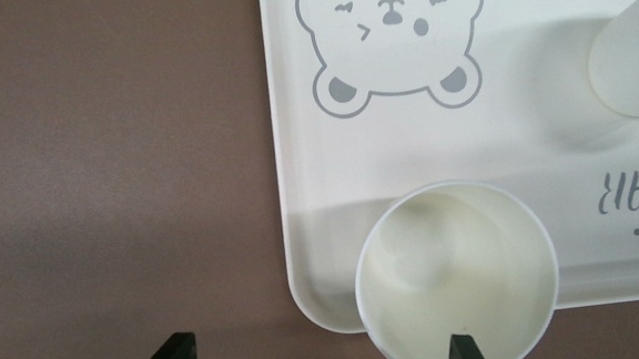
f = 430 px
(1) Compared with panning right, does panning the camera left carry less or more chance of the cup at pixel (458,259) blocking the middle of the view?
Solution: less
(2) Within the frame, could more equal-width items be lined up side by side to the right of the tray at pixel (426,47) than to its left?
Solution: no
